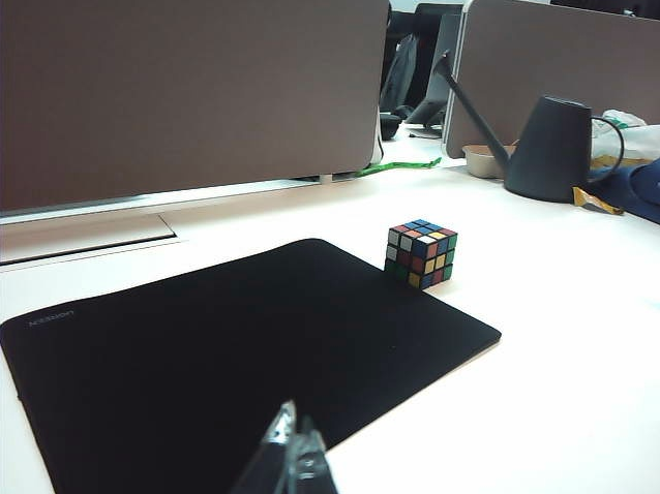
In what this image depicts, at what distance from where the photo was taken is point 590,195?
83.0cm

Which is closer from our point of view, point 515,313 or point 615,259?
point 515,313

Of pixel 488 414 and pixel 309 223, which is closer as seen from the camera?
pixel 488 414

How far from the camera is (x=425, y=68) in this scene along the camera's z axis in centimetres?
203.1

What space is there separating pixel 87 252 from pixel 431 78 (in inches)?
34.75

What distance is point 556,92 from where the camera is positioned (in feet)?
3.41

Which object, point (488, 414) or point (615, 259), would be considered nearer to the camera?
point (488, 414)

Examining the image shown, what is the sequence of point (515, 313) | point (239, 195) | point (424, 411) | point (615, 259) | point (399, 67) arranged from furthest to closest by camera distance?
point (399, 67) > point (239, 195) > point (615, 259) > point (515, 313) > point (424, 411)

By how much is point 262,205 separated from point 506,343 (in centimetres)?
44.8

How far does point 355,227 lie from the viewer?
0.68 metres

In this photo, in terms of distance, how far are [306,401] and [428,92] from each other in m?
1.00

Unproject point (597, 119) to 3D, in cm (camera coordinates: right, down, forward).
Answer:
(51.0, -24.4, 89.1)

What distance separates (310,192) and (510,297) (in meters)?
0.42

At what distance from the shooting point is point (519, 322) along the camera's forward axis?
1.538 ft

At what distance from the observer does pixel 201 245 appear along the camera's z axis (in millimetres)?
602

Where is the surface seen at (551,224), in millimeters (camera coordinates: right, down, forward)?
(352, -35, 742)

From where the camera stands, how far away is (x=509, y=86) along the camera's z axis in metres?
1.00

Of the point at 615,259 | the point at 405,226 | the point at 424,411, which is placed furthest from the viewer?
the point at 615,259

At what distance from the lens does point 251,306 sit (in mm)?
466

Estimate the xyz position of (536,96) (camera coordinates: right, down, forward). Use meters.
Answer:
(0.455, -0.332, 1.033)

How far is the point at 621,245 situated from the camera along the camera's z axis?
2.215 ft

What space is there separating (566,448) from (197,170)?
0.61 metres

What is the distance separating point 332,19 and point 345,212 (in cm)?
30.9
